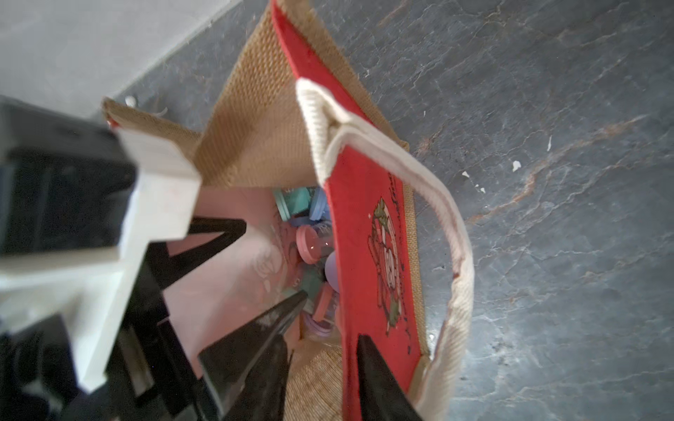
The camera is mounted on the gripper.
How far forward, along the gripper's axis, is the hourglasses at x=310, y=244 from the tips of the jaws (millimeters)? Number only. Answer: 160
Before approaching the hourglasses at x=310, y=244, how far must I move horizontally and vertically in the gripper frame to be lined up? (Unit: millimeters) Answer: 20 to the left, then 63 down
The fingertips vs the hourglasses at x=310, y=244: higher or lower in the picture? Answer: lower
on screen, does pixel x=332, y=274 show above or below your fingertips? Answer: above
